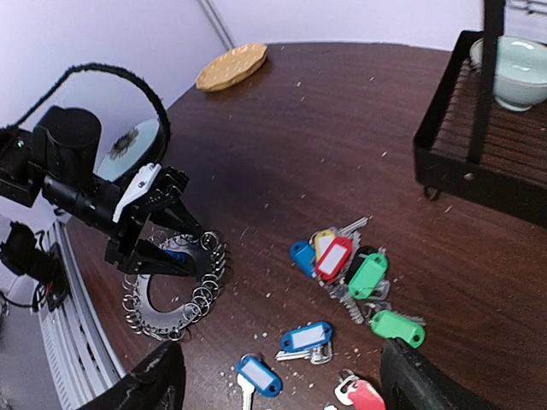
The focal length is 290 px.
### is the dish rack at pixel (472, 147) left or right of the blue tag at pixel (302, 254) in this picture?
right

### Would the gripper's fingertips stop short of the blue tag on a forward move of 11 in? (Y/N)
N

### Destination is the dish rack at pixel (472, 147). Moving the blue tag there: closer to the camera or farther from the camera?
closer

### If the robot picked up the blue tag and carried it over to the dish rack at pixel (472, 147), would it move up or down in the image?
up

